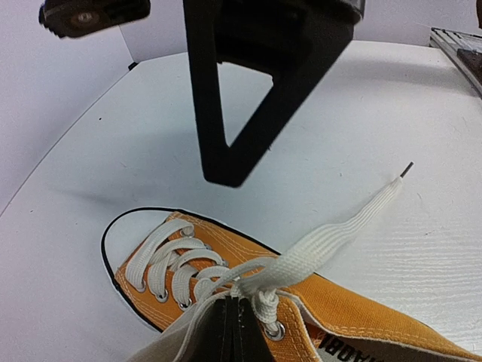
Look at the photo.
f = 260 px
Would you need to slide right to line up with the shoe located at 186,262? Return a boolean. False
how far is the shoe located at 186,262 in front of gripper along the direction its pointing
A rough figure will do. 4 centimeters
